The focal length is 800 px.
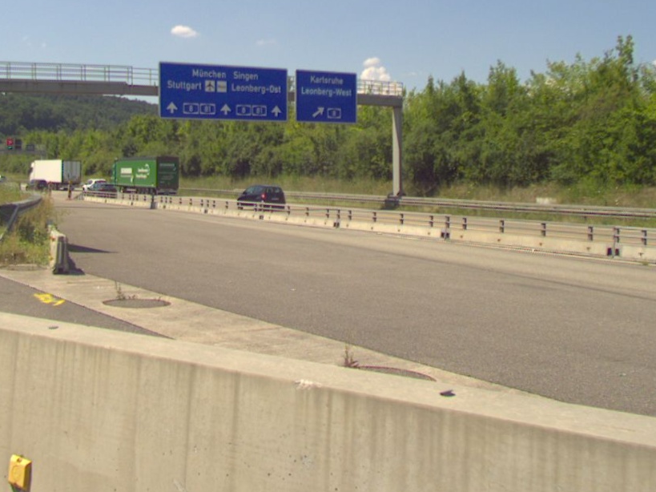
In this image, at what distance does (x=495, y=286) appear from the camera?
12.8m

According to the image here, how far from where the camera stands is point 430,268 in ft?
51.2

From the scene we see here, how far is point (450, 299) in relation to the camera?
10.7m

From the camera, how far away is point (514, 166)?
54.1 meters

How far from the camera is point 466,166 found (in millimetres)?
58108

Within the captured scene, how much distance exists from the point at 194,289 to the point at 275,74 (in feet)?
144

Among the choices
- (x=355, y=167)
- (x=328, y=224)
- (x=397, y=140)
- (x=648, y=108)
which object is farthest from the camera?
(x=355, y=167)

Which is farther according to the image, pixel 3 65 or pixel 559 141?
pixel 559 141

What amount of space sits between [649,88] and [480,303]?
42.7 metres

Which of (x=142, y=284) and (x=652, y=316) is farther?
(x=142, y=284)

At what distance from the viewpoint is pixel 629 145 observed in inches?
1849

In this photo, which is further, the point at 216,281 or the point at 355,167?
the point at 355,167

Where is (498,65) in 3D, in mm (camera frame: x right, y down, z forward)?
(12250, -12838, 59623)

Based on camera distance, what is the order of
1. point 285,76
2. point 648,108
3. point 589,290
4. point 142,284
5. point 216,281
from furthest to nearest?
point 285,76, point 648,108, point 589,290, point 216,281, point 142,284

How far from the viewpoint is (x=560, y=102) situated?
5378cm

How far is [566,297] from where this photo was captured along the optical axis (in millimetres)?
11659

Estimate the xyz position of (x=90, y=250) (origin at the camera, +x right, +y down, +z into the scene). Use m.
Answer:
(-4.97, 0.12, 16.36)

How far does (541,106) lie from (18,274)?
48.8m

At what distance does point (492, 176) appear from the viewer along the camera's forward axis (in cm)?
5378

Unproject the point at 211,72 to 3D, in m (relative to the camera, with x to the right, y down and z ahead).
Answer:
(-7.48, -10.81, 50.20)

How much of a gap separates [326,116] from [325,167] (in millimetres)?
18251

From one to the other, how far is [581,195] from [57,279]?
4203 centimetres

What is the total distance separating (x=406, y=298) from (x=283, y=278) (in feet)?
8.46
